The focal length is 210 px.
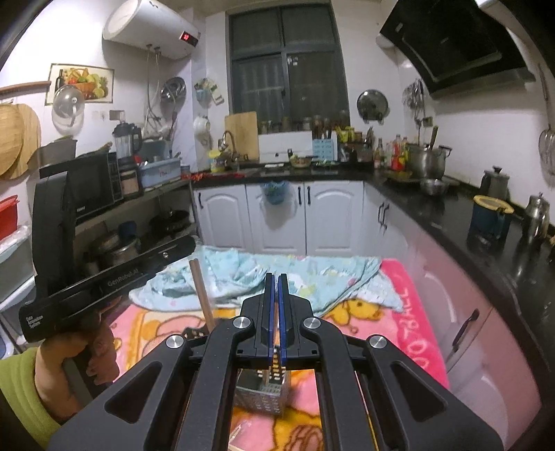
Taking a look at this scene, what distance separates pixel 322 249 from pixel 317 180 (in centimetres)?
51.5

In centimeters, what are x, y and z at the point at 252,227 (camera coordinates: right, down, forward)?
(-17.2, -0.2, 157.5)

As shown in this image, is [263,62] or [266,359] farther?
[263,62]

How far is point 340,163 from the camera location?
171.0cm

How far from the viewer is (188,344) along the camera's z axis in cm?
6.7

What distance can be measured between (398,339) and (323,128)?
5.886 ft

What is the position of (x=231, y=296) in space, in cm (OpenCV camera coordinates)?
(-11.2, 17.2, 51.1)

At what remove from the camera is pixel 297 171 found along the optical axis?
1493mm

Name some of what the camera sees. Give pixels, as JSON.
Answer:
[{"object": "crumpled blue cloth", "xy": [290, 273]}]

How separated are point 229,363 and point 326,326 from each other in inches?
1.56

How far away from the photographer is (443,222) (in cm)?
45.9

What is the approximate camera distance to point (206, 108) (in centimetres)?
177.4

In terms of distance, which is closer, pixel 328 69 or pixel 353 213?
pixel 353 213

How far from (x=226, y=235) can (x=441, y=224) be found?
145.1 cm

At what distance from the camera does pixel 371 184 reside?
1.124 m

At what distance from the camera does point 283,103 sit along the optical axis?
1803 mm

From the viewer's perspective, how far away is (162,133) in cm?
133.8

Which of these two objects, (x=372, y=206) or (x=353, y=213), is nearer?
(x=372, y=206)
